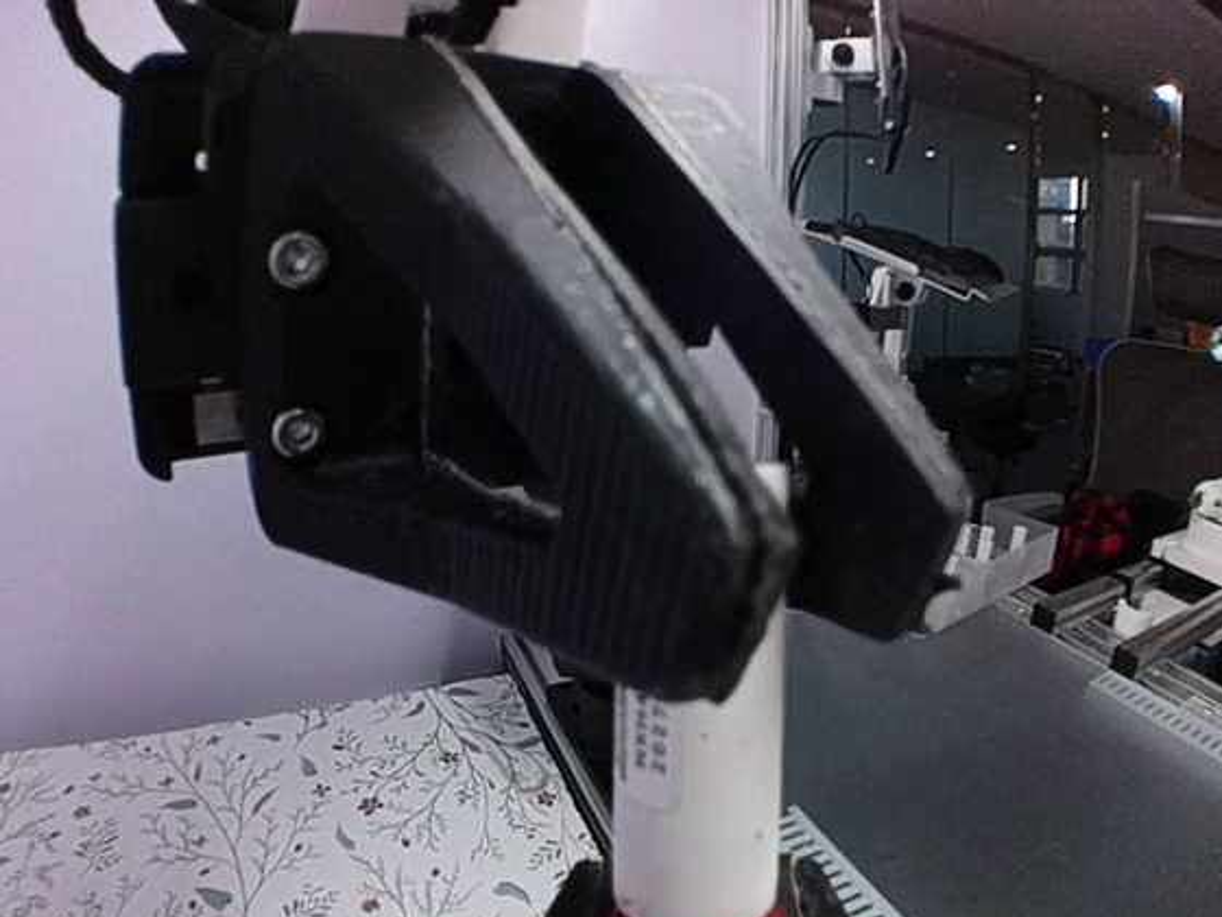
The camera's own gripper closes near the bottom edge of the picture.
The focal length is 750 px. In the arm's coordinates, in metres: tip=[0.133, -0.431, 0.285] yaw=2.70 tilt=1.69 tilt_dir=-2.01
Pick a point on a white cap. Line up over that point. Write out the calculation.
White cap: at (699, 798)
Going straight down, the gripper lands at: (693, 890)
Error right in the image ~ 0.001 m
Error up in the image ~ -0.022 m (measured parallel to the ground, though from here the point appears above the landing spot)
Image right, in the arm's axes = (cos(yaw), sin(yaw)) = (cos(2.70), sin(2.70)) = (-0.904, 0.427)
Image up, in the arm's axes = (-sin(yaw), cos(yaw)) = (-0.427, -0.904)
Move = error right * image right + error up * image up = 0.001 * (-0.904, 0.427) + (-0.022) * (-0.427, -0.904) = (0.008, 0.020) m
New position = tip + move = (0.133, -0.431) + (0.008, 0.020) = (0.141, -0.411) m
Length of the move = sqrt(0.008**2 + 0.020**2) = 0.022 m
Lined up to begin with (within 0.02 m)? 0.022 >= 0.02, so no
